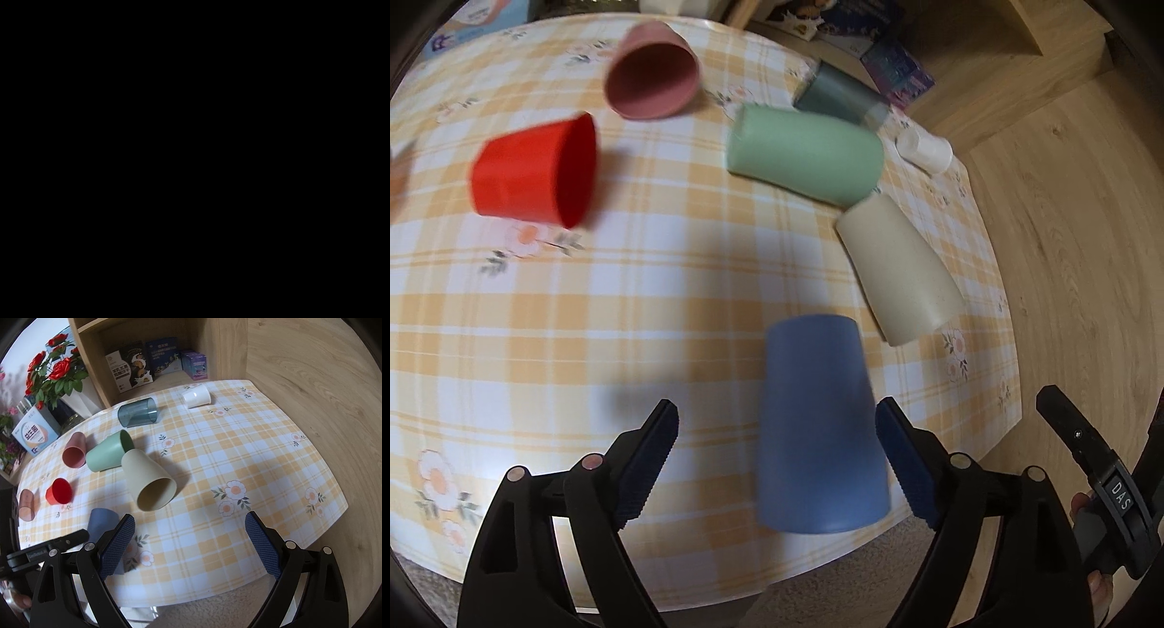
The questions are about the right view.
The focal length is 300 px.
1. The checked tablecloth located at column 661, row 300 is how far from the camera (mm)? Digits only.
161
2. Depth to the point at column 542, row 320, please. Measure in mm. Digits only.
125
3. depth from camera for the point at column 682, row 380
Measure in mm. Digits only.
157
